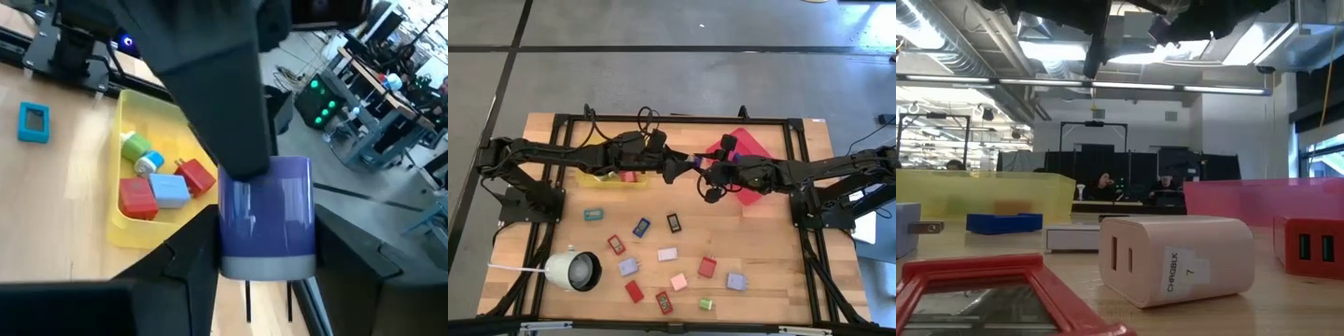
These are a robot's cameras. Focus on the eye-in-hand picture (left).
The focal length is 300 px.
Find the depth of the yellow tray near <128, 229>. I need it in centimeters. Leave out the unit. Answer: 34.4
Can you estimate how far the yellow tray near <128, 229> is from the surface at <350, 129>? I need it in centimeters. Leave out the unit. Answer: 349.4
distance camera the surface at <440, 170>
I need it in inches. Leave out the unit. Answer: 165.5
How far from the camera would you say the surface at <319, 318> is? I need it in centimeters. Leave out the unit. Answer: 43.5
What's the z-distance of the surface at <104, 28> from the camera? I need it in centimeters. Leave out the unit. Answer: 47.1
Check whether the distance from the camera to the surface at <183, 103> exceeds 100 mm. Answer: Nope.
